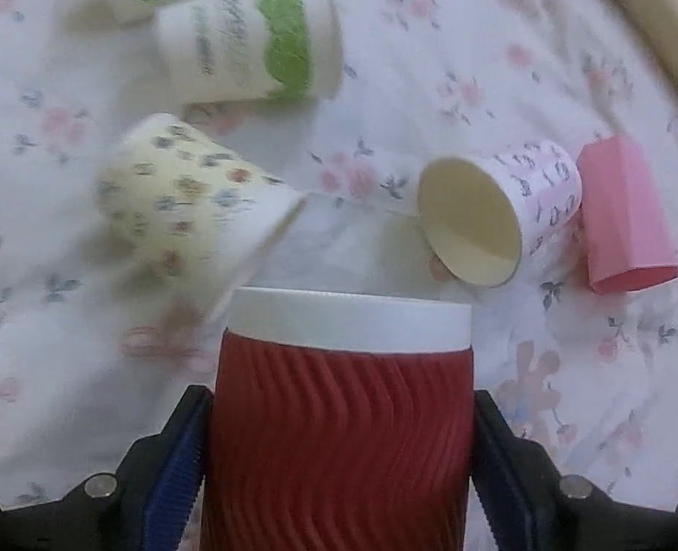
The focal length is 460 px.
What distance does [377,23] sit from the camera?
266 millimetres

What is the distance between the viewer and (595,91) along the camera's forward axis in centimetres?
31.0

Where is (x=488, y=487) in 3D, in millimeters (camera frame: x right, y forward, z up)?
(34, 91, -48)

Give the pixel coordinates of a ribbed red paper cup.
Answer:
(334,516)

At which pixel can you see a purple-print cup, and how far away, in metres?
(504, 210), 0.192 metres

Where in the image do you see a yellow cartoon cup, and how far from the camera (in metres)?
(194, 203), 0.156 metres

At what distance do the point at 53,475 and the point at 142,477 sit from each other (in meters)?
0.134

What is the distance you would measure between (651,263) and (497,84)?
0.159 meters

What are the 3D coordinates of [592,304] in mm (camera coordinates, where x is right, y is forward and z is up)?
(174, 277, -19)

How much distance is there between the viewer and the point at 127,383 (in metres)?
0.189

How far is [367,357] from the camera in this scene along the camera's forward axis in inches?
3.41

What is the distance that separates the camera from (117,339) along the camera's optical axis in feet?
0.630

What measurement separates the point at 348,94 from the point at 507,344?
17.3cm

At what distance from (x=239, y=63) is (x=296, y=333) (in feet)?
0.487

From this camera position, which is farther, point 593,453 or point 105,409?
point 593,453

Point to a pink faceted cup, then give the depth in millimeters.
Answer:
[625, 214], 238 millimeters

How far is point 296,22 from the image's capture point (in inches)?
7.06

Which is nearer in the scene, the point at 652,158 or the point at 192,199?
the point at 192,199

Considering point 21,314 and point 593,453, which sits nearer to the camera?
point 21,314

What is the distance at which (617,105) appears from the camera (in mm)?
308

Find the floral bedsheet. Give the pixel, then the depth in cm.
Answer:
(39, 324), 18.3 cm

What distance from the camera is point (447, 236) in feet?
0.792
